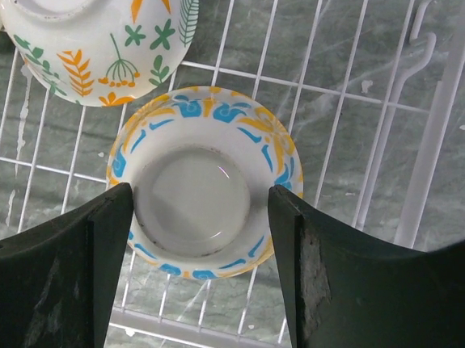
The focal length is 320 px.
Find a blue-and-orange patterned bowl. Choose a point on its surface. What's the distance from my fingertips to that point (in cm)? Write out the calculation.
Where the fingertips would meet: at (205, 187), depth ≈ 14.9 cm
Blue-and-orange patterned bowl: at (201, 154), depth ≈ 13.6 cm
Ahead = object depth − fingertip depth = 13.6 − 14.9 = -1.3 cm
Right of the fingertips ≈ -0.1 cm
Down from the fingertips ≈ -1.6 cm
Distance = √(ahead² + right² + down²) = √((-1.3)² + (-0.1)² + (-1.6)²) = 2.1 cm
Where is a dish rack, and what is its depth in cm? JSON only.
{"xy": [133, 321], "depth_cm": 20.3}
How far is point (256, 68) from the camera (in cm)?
24.0
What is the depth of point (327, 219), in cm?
9.8
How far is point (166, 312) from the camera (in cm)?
25.3
